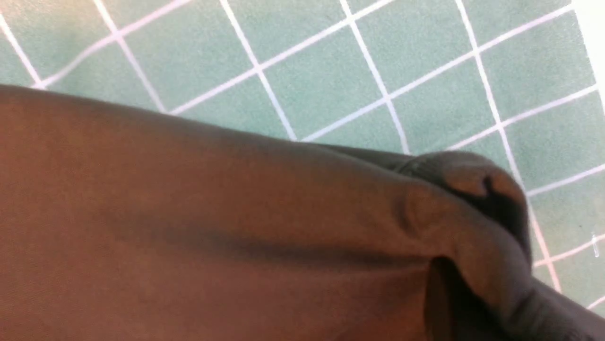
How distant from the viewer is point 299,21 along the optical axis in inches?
7.17

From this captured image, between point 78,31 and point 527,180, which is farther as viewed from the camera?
point 527,180

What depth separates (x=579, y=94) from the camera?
0.673ft

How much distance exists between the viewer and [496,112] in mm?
203

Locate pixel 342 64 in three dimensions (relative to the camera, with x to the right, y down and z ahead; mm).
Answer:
(14, -50, 189)

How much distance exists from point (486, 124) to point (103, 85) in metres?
0.17

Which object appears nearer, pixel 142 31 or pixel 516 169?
pixel 142 31

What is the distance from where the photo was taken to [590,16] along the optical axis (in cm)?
19.5

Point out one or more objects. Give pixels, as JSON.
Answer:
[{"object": "shirt", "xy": [212, 228]}]

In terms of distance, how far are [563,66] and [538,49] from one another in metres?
0.02

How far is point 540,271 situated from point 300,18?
181 millimetres

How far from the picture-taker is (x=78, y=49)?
0.574 ft

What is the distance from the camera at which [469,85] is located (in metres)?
0.20

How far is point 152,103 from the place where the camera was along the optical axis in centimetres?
18.5

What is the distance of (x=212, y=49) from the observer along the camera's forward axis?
7.16 inches

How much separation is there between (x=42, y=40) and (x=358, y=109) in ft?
0.44

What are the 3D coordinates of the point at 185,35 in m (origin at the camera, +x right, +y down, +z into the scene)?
(-0.052, -0.059, 0.179)
